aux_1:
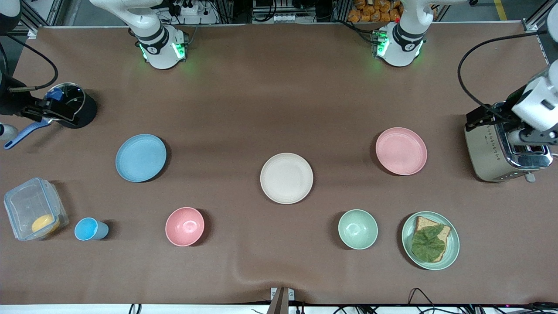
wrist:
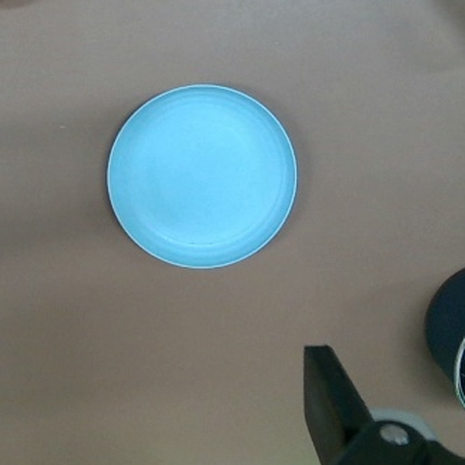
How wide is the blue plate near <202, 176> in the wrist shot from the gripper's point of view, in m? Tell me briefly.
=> About 0.203 m, judging by the image.
